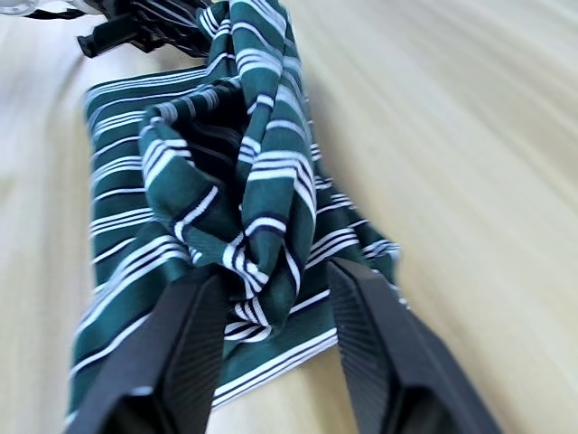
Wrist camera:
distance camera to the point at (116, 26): 197mm
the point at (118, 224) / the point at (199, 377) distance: 114mm
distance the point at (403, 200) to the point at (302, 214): 103mm
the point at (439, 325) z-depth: 135mm
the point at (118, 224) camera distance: 148mm
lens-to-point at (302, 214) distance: 97mm
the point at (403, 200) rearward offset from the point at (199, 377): 106mm
